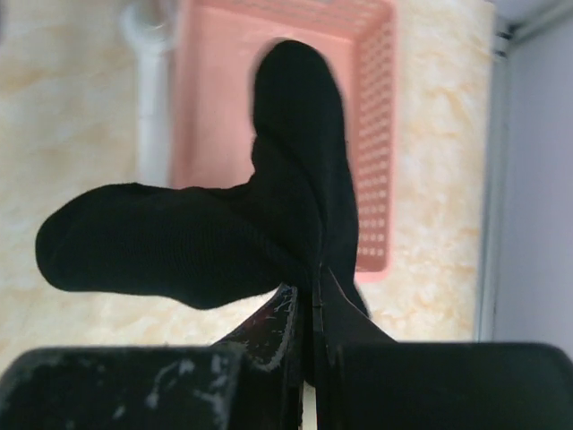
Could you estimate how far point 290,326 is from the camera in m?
0.086

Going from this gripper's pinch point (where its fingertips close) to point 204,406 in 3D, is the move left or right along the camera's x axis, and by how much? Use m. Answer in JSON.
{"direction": "left", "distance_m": 0.017}

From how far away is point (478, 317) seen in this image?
50.4 cm

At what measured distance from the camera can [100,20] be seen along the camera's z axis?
398 millimetres

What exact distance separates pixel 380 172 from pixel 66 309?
0.330 meters

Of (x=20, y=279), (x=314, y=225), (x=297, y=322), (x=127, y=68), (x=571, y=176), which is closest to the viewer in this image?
(x=297, y=322)

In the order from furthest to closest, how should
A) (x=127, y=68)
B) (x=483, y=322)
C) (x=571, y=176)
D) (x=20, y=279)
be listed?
(x=483, y=322) → (x=571, y=176) → (x=127, y=68) → (x=20, y=279)

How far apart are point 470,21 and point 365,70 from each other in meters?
0.211

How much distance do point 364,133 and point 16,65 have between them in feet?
1.125

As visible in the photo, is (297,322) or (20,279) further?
(20,279)

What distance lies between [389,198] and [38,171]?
1.086 feet

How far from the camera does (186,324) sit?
1.323 feet

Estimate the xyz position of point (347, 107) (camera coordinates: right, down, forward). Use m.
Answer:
(0.075, -0.130, 0.464)

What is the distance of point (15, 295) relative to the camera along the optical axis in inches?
14.51

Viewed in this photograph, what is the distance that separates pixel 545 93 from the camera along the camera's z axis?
51.7cm

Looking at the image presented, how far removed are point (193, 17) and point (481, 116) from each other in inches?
15.20

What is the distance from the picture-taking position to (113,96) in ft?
1.304

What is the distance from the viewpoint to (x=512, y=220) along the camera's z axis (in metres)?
0.547

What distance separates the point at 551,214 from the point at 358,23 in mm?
353

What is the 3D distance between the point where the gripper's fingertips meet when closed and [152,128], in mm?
294

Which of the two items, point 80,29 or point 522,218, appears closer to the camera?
point 80,29

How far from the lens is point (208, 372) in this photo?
0.108 ft

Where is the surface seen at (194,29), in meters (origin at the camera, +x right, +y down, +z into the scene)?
(-0.094, -0.193, 0.412)

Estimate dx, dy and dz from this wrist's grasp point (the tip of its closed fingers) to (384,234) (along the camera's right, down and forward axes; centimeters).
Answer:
(8.8, -0.2, 23.4)

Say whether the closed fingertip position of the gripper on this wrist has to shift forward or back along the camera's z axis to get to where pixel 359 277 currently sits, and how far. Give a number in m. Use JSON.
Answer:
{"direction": "forward", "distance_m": 0.216}

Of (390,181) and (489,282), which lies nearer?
(390,181)

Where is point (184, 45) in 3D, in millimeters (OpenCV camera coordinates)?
(-98, -165, 388)
